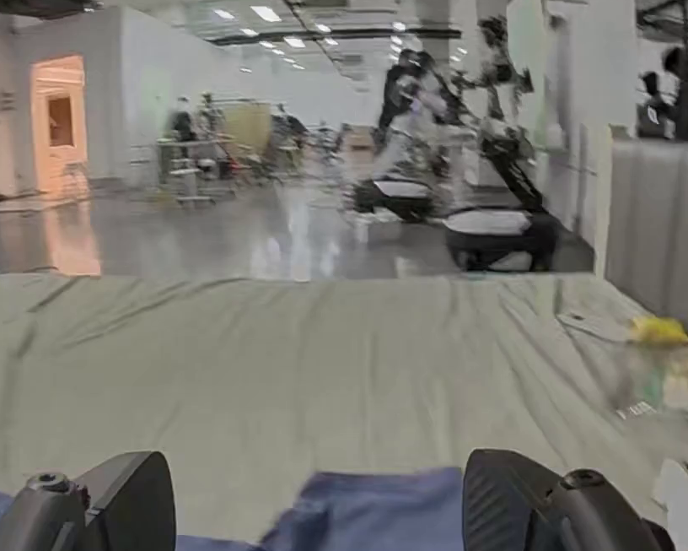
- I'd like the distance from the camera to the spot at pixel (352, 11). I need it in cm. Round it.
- 740 centimetres
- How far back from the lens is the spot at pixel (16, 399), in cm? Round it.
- 58 centimetres
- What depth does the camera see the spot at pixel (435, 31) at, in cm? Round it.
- 721 centimetres
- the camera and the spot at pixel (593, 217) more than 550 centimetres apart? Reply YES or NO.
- NO
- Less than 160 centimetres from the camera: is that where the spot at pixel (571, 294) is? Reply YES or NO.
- YES
